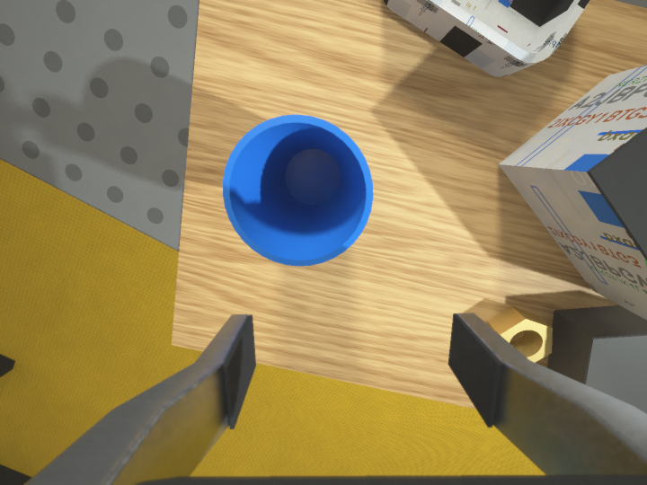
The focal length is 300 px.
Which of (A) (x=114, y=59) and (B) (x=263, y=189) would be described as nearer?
(B) (x=263, y=189)

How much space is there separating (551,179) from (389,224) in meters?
0.101

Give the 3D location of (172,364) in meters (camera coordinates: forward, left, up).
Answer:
(1.013, 0.505, -0.409)

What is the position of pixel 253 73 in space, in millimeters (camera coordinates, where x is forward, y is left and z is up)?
(203, 47, 114)

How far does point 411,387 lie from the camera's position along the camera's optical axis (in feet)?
0.895

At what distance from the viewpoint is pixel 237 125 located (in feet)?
0.699

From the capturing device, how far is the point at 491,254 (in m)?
0.233

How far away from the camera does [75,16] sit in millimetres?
198

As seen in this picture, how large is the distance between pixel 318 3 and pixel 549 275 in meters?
0.256

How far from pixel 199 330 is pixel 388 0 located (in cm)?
28.0

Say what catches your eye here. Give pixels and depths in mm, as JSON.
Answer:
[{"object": "box", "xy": [602, 351], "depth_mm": 210}, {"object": "cup", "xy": [297, 190], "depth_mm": 221}, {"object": "nut", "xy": [529, 339], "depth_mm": 245}]

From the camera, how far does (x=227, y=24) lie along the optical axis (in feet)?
0.641

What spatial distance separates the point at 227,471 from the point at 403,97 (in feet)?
4.658

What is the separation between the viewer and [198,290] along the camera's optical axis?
253mm

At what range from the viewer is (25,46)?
0.671ft

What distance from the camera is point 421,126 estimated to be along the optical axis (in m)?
0.209

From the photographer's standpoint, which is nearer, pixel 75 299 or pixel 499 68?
pixel 499 68

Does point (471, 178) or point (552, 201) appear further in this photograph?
point (471, 178)
